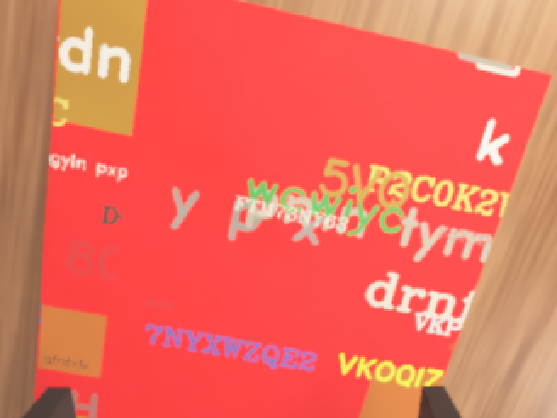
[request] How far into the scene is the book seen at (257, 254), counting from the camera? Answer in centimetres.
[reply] Close to 16.4 cm.
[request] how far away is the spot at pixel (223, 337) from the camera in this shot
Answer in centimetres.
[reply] 17.4 cm, roughly.
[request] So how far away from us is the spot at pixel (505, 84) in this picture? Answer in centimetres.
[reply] The spot at pixel (505, 84) sits about 14.4 cm away.
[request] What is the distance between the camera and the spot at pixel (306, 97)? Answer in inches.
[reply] 5.8 in from the camera.
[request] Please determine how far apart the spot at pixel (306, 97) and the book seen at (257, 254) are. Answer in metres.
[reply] 0.056 m or so.
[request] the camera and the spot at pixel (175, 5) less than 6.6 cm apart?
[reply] nope
